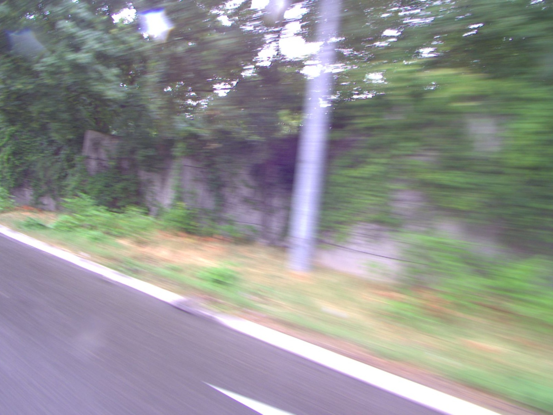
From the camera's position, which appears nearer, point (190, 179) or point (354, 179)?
point (354, 179)

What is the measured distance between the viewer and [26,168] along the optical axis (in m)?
15.0

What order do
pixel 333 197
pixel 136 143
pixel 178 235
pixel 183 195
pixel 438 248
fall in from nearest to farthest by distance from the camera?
pixel 438 248, pixel 333 197, pixel 178 235, pixel 183 195, pixel 136 143

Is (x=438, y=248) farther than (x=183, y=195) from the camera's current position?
No

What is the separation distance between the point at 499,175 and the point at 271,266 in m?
4.41

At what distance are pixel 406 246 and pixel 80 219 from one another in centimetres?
822

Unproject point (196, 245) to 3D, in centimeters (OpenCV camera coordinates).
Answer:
(-196, 90, 849)

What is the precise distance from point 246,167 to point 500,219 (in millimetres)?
7327

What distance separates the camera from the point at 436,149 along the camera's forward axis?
5.89 meters

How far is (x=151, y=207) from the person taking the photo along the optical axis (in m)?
13.2

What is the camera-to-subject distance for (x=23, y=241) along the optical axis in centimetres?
801

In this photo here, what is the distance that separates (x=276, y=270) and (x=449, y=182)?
11.0ft

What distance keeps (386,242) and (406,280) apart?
0.91 meters

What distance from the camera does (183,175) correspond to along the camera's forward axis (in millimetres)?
10619

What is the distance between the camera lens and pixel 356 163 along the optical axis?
6.92m

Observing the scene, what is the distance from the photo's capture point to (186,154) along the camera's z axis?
10548mm

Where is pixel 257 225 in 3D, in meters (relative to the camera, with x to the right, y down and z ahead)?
(-0.61, 0.56, 10.94)

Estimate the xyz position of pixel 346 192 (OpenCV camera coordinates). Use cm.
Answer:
(146, -31, 705)

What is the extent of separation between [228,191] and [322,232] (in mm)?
4187

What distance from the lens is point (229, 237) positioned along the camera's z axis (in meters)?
11.0

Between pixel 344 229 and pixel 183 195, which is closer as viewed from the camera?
pixel 344 229

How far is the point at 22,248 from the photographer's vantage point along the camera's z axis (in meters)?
7.47

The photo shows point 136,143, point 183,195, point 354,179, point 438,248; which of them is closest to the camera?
point 438,248
